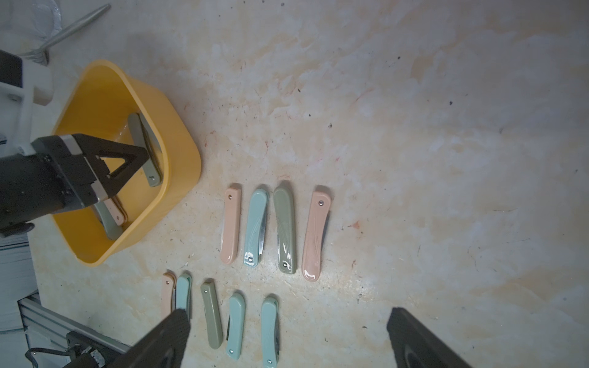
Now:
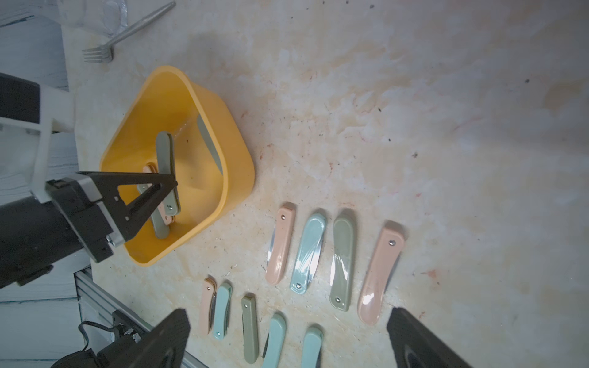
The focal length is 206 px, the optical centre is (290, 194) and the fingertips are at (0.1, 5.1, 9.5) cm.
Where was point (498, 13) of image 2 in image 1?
[373, 6]
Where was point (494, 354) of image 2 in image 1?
[409, 284]
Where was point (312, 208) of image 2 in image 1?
[255, 185]
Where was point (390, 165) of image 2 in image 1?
[313, 136]
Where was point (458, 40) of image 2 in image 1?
[349, 28]
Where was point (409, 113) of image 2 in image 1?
[321, 91]
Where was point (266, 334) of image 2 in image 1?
[228, 315]
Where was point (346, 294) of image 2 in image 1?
[292, 259]
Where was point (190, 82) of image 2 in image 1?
[125, 74]
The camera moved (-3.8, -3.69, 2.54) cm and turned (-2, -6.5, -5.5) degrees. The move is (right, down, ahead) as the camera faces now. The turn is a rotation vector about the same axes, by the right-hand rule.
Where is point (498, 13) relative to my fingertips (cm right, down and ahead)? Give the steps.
In image 1: (373, 6)
Lens distortion: small
With the camera's turn undone = (373, 6) rotated by (2, 6.5, 5.5) degrees = (425, -9)
Disparity in x = 425 - 498 = -73 px
Pixels from centre = 425 - 290 = 135 px
Depth = (focal length × move right - pixels from centre × move ahead) / disparity = (206 × (-3.8) - 135 × 2.54) / (-73) = (-782.8 - 342.9) / (-73) = -1125.7 / (-73) = 15.4 cm
Right of the camera ≈ 15.5 cm
Down from the camera ≈ -12.7 cm
From the fingertips = (right, down, depth) - fingertips = (15.5, -12.7, 15.4) - (0.1, 5.1, 9.5) = (15.4, -17.8, 5.9) cm
If I closed now, would that point be between the fingertips? no
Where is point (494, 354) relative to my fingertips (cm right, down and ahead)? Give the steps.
In image 1: (409, 284)
Lens distortion: small
With the camera's turn undone = (409, 284) rotated by (2, 6.5, 5.5) degrees = (430, 295)
Disparity in x = 430 - 494 = -64 px
Pixels from centre = 430 - 290 = 140 px
Depth = (focal length × move right - pixels from centre × move ahead) / disparity = (206 × (-3.8) - 140 × 2.54) / (-64) = (-782.8 - 355.6) / (-64) = -1138.4 / (-64) = 17.8 cm
Right of the camera ≈ 17.7 cm
Down from the camera ≈ 12.9 cm
From the fingertips = (right, down, depth) - fingertips = (17.7, 12.9, 17.8) - (0.1, 5.1, 9.5) = (17.6, 7.8, 8.3) cm
If I closed now, would that point be between the fingertips? no
